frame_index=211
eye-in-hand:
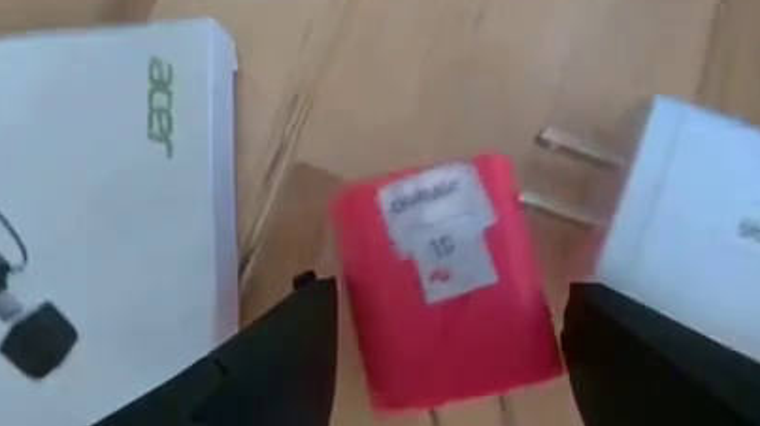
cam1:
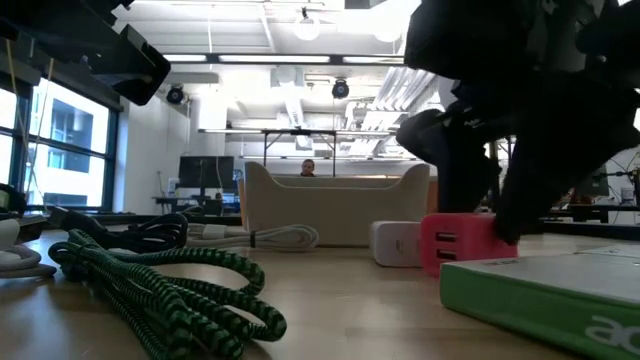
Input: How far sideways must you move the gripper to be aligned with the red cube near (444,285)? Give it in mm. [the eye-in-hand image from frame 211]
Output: left: 3 mm
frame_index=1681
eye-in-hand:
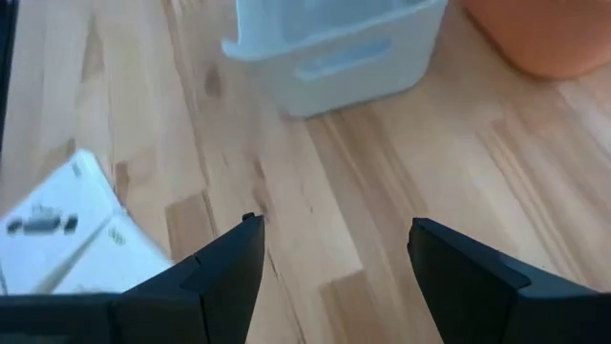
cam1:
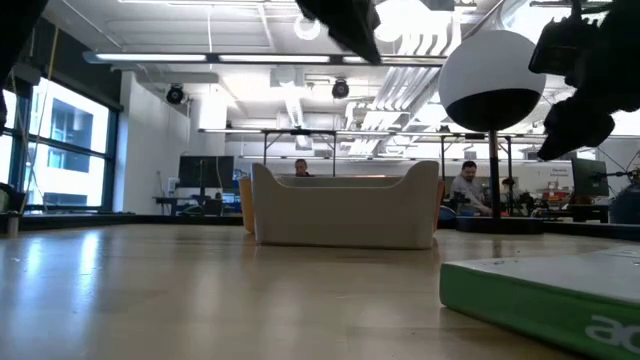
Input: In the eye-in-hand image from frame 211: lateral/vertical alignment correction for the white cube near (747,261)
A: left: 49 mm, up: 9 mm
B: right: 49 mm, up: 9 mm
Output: B: right: 49 mm, up: 9 mm
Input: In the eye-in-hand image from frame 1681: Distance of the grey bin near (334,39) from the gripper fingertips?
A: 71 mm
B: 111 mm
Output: B: 111 mm
